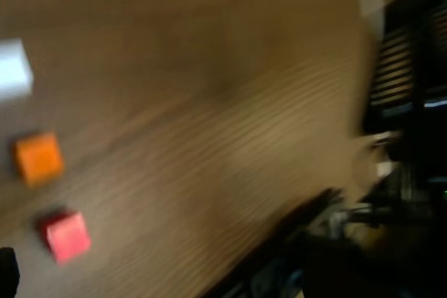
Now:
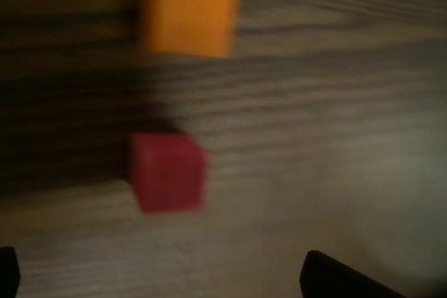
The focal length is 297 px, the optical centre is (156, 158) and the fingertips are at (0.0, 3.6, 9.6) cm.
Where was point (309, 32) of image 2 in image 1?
[106, 127]
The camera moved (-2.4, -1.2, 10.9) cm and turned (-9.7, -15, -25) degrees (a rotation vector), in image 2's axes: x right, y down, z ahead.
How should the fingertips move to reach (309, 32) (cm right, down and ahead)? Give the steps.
In image 1: (106, 127)
Lens distortion: small
Corrected for the turn = (106, 127) rotated by (9.7, 15, 25) degrees = (211, 74)
Shift in x = 211 - 309 = -98 px
Pixels from centre = 211 - 156 = 55 px
Depth = (focal length * move right - pixels from centre * move ahead) / shift = (297 * (-2.4) - 55 * 10.9) / (-98) = (-712.8 - 599.5) / (-98) = -1312.3 / (-98) = 13.4 cm
Right of the camera ≈ 7.0 cm
Down from the camera ≈ -5.8 cm
Offset = (right, down, depth) - fingertips = (7.0, -5.8, 13.4) - (0.0, 3.6, 9.6) = (7.0, -9.4, 3.8) cm
Between the fingers? no
